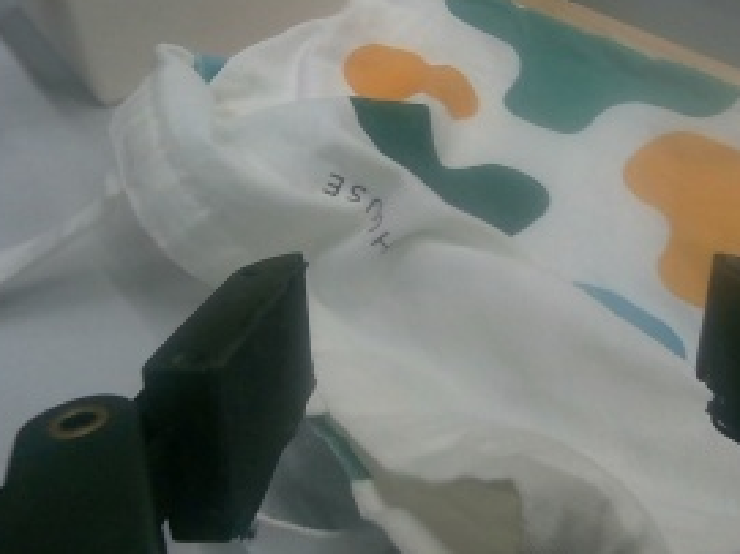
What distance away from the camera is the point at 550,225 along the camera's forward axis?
0.293 meters

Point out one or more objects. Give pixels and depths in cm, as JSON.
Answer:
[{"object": "bag", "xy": [531, 271], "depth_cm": 22.5}]

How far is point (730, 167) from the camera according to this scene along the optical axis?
0.942ft

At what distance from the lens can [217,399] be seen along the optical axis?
68mm

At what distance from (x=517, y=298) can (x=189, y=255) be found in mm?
132

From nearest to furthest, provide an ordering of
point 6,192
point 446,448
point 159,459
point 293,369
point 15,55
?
point 159,459 → point 293,369 → point 446,448 → point 6,192 → point 15,55

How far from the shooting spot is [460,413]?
0.210 metres

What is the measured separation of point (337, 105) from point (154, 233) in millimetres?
96

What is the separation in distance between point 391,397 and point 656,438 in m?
0.090

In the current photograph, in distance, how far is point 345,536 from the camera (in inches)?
8.13

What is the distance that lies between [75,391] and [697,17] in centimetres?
186.6

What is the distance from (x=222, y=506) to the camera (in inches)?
2.83

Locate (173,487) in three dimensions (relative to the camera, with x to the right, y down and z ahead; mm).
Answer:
(-22, 24, 72)

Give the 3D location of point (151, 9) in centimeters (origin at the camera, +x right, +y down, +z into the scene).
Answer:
(-13.5, -16.8, 38.6)

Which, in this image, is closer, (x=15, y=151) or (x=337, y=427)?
(x=337, y=427)

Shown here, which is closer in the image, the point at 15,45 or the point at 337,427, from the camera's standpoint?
the point at 337,427

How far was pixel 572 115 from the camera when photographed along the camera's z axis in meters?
0.347

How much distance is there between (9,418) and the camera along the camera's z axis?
247 millimetres
